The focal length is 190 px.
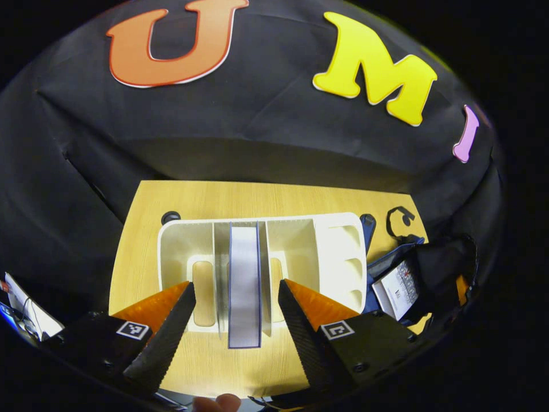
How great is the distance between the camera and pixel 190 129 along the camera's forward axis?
0.352 metres

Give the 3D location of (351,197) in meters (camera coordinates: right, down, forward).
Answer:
(0.280, -0.036, 0.614)

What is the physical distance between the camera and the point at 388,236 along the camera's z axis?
54.9 cm

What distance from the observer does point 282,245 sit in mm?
379

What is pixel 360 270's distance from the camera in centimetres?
28.7

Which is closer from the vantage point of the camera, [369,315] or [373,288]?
[369,315]

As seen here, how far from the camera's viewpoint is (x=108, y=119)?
0.825 ft

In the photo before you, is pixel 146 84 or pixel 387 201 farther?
pixel 387 201

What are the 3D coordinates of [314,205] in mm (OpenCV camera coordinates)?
(127, -3, 558)

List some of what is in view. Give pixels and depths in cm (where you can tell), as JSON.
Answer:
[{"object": "book", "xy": [243, 286]}, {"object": "bookshelf", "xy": [334, 252], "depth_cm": 28.7}]

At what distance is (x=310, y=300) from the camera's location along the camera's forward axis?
0.110 meters

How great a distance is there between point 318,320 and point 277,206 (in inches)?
17.69

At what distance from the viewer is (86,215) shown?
0.375m

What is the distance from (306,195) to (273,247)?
0.253 metres

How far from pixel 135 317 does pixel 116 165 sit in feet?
1.884

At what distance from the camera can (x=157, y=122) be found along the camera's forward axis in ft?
1.031

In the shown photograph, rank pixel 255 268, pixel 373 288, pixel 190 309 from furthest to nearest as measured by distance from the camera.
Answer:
pixel 373 288 → pixel 255 268 → pixel 190 309

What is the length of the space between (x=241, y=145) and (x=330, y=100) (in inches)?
9.70
